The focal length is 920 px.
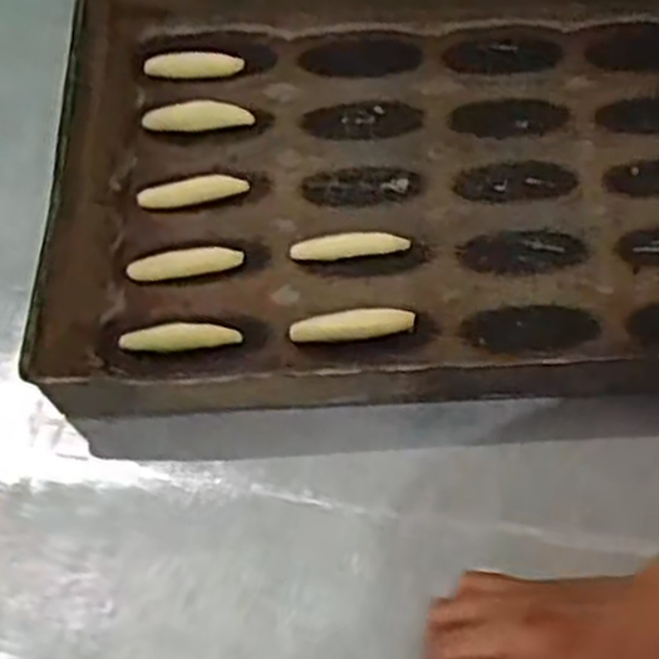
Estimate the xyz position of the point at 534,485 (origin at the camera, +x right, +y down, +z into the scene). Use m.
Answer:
(0.129, 0.098, 0.564)

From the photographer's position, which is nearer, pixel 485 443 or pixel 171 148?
pixel 485 443

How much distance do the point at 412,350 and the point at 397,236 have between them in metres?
0.087

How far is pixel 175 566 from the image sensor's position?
21.96 inches

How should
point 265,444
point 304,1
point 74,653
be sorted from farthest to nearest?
1. point 304,1
2. point 265,444
3. point 74,653

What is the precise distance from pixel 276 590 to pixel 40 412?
0.191 meters

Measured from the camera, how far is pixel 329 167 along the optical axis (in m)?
0.686

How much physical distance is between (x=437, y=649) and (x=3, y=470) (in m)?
0.296

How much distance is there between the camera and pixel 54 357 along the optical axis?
1.996 ft

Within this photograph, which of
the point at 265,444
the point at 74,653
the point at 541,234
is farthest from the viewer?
the point at 541,234

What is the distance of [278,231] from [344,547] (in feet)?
0.751

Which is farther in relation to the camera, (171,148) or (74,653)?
(171,148)

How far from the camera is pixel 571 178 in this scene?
2.198 ft

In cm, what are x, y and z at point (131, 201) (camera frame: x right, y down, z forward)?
(-13.5, -8.8, 68.0)

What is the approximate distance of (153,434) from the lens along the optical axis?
0.598m

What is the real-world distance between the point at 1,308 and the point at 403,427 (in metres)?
0.278

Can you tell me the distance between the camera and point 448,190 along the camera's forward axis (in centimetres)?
67.3

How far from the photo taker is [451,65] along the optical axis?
0.722 meters

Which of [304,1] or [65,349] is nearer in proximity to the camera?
[65,349]

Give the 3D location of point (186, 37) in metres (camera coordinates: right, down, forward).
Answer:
(-0.104, -0.220, 0.736)

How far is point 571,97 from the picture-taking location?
70.6 cm

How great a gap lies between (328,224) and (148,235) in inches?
4.85

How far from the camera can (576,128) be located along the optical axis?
69.3 centimetres
